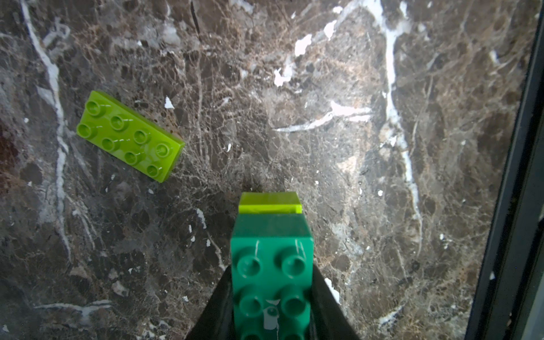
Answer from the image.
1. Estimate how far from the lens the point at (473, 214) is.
6.4 inches.
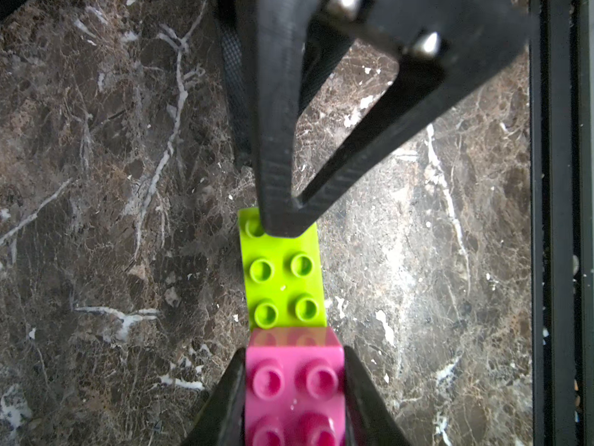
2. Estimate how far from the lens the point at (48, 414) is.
8.3 inches.
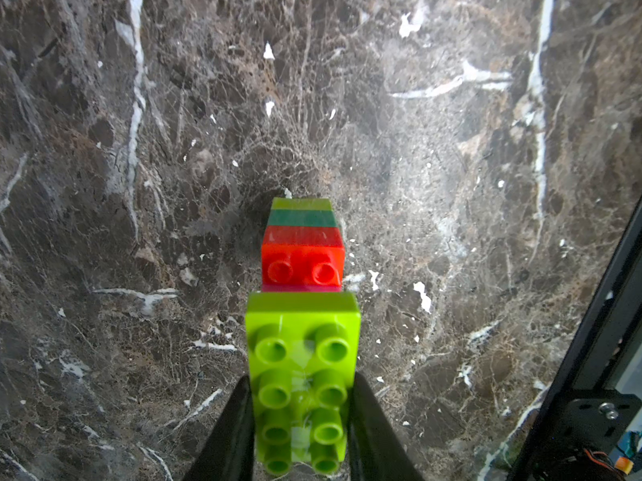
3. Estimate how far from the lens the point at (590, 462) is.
12.2 inches.
